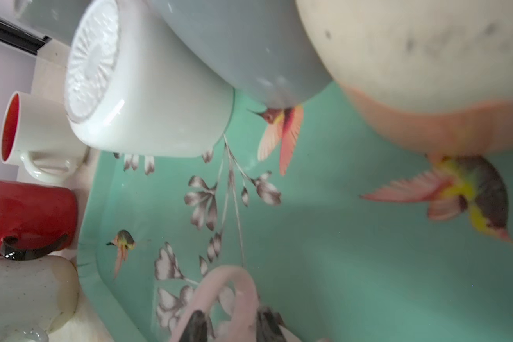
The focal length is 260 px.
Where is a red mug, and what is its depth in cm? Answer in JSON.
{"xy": [27, 221], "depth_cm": 31.2}
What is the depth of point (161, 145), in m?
0.18
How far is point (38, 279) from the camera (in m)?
0.30
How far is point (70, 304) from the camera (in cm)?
32.4
